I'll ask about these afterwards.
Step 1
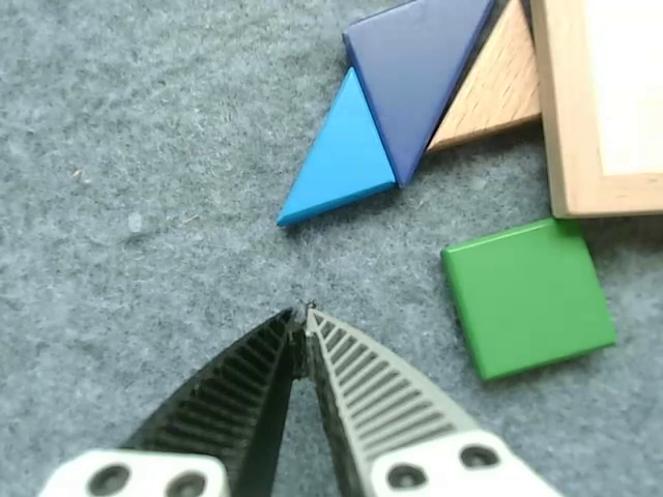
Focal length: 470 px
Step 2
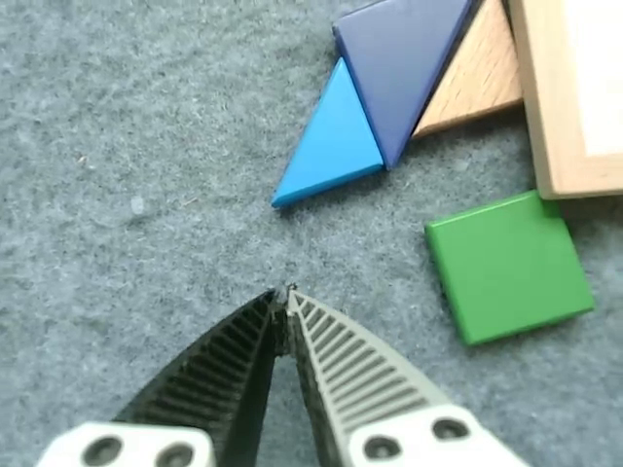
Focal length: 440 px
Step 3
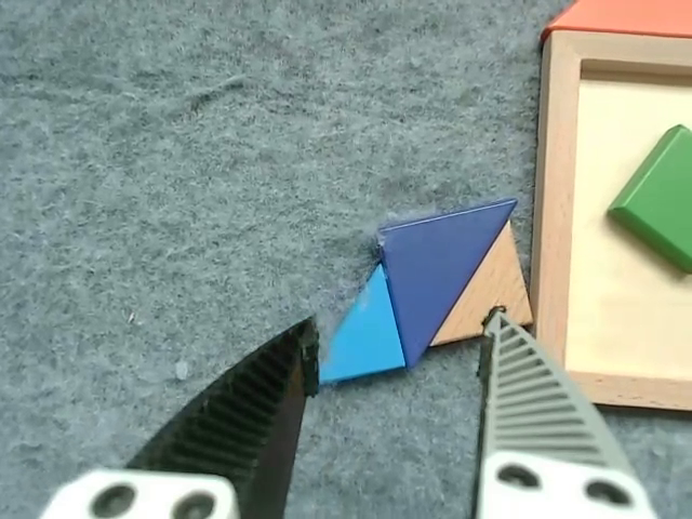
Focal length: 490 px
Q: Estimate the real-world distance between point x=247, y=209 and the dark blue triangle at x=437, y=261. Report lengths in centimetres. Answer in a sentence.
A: It comes to 6.8 cm.
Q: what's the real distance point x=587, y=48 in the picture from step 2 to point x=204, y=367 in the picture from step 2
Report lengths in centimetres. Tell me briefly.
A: Looks like 13.3 cm.
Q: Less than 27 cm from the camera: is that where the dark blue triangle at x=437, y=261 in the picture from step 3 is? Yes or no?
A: yes
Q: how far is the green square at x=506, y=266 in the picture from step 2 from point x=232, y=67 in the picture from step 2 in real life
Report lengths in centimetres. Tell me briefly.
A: Around 10.1 cm.
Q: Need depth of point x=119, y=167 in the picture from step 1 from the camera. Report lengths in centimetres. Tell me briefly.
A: 14.2 cm or so.
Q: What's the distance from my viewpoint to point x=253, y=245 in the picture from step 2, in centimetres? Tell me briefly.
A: Maybe 13.6 cm.
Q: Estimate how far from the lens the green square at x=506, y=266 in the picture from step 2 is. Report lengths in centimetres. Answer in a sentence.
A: It's about 11.8 cm away.
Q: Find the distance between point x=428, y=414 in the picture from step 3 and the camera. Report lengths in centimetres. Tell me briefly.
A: About 16.5 cm.
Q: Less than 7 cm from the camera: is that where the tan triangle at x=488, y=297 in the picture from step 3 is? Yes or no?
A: no
